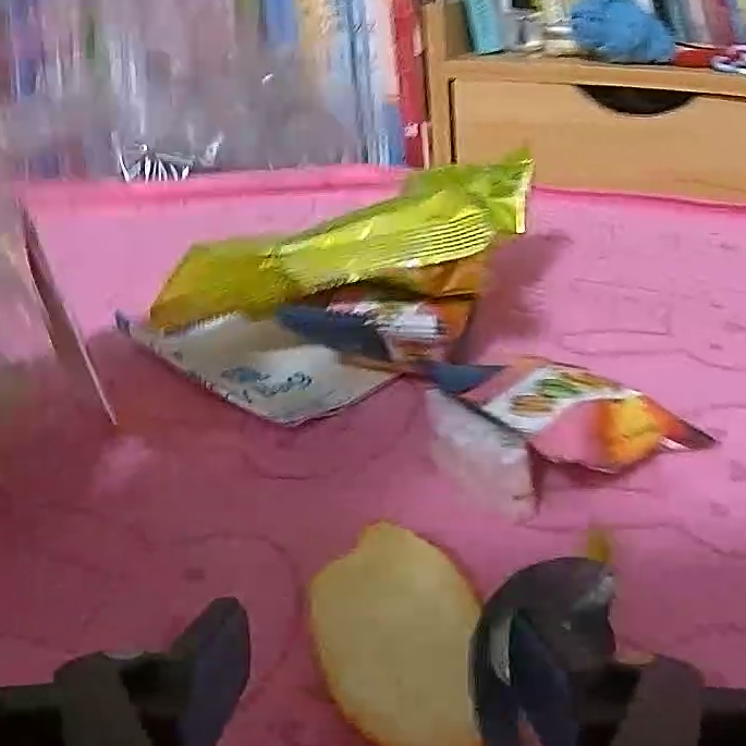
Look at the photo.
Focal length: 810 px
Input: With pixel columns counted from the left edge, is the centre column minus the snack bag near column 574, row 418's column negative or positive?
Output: negative
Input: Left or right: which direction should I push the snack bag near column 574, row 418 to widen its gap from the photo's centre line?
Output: right
